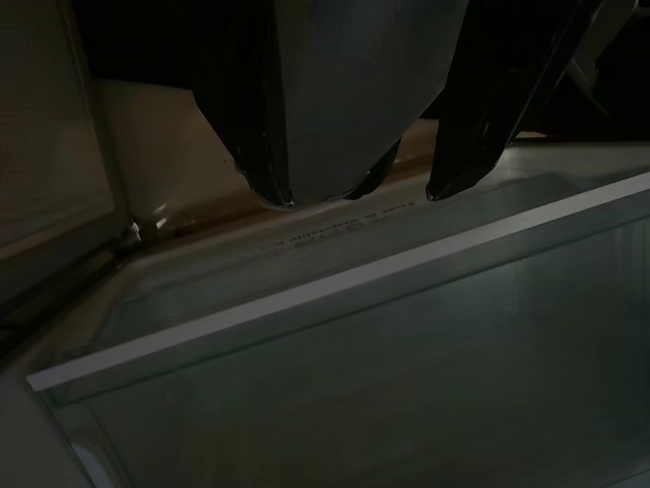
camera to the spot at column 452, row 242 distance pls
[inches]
about 9.9 in

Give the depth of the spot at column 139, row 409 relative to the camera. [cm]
about 26.2 cm

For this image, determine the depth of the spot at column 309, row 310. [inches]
about 10.0 in

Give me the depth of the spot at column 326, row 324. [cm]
about 26.4 cm

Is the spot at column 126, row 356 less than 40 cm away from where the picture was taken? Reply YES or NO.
YES

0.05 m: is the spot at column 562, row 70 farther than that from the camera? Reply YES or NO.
YES

